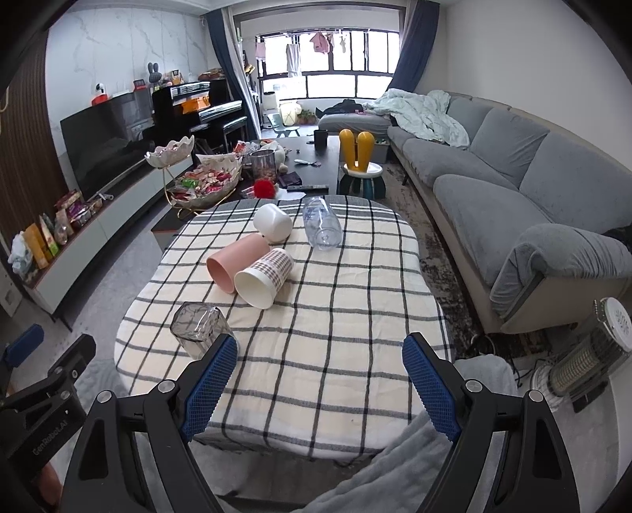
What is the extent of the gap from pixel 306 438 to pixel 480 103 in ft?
8.679

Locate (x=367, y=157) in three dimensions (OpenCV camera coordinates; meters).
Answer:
(0.284, -0.678, 1.319)

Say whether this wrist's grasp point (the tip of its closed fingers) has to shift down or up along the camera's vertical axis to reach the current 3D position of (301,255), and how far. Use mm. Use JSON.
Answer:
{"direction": "up", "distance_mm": 67}

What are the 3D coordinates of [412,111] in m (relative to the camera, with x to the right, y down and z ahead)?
(0.911, -1.573, 1.879)

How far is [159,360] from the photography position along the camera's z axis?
31.0 cm

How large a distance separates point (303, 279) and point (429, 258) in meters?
0.965

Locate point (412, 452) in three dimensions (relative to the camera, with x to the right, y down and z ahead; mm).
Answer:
(99, 192, 192)

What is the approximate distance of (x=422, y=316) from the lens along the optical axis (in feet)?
1.186

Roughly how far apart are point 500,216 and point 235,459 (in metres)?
1.239

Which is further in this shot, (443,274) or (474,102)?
(474,102)

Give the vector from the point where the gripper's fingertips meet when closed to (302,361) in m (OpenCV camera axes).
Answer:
(-0.024, 0.086, 0.189)

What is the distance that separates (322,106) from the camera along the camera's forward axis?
12.879ft

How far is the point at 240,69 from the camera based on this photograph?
2.391 metres

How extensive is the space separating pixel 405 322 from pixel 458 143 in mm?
1868

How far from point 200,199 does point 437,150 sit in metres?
1.384

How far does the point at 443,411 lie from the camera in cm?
6.8

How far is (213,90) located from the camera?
239.8 cm

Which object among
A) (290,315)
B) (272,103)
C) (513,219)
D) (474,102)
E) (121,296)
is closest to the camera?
(290,315)

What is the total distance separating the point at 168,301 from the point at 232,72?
3.529m

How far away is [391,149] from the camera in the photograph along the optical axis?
216.7 cm

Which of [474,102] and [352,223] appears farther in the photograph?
[474,102]

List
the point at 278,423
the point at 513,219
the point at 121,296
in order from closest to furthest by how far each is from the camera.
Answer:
the point at 278,423
the point at 513,219
the point at 121,296

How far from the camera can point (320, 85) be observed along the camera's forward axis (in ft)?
11.930

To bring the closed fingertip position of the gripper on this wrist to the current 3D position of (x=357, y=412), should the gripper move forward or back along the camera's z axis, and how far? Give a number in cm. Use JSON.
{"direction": "forward", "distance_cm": 13.3}

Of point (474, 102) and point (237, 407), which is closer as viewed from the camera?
point (237, 407)

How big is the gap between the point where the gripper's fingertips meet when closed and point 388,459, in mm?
197

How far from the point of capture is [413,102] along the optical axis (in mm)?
1947
